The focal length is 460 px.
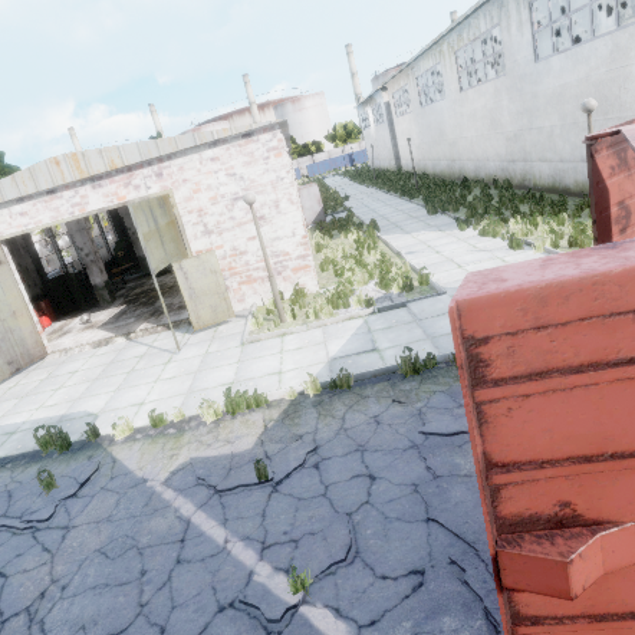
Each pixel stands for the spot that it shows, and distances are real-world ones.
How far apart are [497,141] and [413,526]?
21.6m

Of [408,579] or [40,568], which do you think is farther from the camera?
[40,568]

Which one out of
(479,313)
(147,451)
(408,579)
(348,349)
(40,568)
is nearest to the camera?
(479,313)

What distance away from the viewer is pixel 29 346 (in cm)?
1365

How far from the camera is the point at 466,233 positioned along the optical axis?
53.2 ft

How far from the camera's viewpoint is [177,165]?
41.3 ft

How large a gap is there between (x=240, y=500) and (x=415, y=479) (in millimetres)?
2235

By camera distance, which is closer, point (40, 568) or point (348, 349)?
point (40, 568)

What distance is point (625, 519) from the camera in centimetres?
262

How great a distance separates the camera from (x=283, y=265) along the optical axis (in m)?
13.7

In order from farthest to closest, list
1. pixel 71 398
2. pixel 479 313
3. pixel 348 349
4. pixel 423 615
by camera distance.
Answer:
pixel 71 398, pixel 348 349, pixel 423 615, pixel 479 313

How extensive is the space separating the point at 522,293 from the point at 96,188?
43.7ft

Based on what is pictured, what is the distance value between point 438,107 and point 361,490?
94.0 feet

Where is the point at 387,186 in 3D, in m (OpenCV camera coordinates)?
(5.02, -9.84, 34.30)

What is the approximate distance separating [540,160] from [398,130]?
78.1ft

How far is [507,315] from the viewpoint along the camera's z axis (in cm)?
222

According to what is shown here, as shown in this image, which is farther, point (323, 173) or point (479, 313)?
point (323, 173)

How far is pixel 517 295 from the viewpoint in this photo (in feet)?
7.16

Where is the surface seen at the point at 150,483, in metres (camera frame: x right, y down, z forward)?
(-2.53, 2.47, 6.80)

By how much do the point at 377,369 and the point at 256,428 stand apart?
7.68 feet

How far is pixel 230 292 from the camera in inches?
548

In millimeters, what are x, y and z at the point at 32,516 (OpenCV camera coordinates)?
(-4259, 2949, 6603)

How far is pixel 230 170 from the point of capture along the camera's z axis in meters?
12.7
